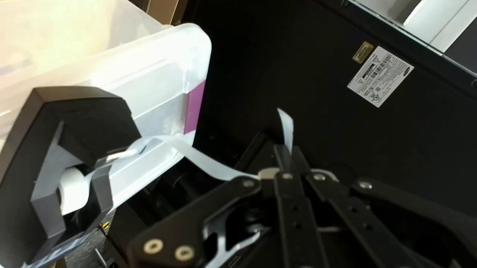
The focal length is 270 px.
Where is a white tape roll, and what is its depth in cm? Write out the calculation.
Position in the image: (73, 187)
Opposite edges: (59, 190), (88, 193)
Size in the image = √((88 − 59)² + (193 − 190)²) = 29 px
Physical size ≈ 2.2 cm
Depth = focal length × physical size ÷ size in the image = 270 × 2.2 ÷ 29 = 20.5 cm
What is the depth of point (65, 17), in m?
0.330
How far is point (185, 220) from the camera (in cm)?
9.5
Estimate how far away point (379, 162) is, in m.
0.559
